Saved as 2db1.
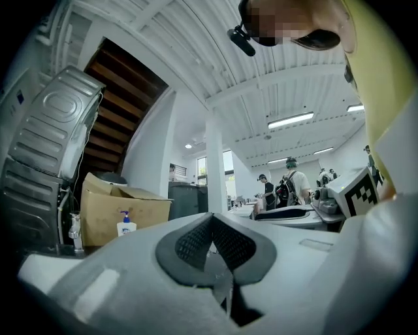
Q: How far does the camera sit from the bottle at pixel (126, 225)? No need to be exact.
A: The bottle at pixel (126, 225) sits about 0.32 m away.
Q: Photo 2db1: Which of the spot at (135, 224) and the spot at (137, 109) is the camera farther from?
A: The spot at (137, 109), by depth.
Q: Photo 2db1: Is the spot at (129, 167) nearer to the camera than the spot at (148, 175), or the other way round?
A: I'd say the spot at (148, 175).
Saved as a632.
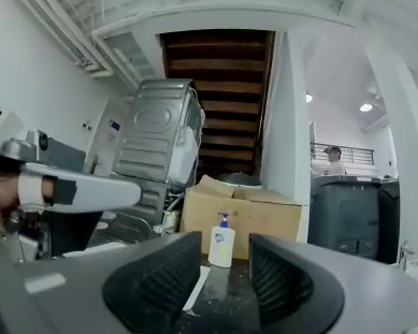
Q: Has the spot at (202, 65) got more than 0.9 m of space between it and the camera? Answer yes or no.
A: yes
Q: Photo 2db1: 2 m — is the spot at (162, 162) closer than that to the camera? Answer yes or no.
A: yes
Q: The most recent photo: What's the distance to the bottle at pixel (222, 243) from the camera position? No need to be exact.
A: The bottle at pixel (222, 243) sits about 0.57 m away.
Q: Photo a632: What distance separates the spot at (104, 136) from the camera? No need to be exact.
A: Close to 2.64 m.
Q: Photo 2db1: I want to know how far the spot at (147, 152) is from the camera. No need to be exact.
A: The depth is 1.21 m.
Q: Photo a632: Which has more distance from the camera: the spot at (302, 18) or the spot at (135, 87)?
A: I'd go with the spot at (135, 87).
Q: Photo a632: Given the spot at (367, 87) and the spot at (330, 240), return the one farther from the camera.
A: the spot at (367, 87)
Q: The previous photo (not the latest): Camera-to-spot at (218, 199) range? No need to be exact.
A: Its depth is about 1.43 m.
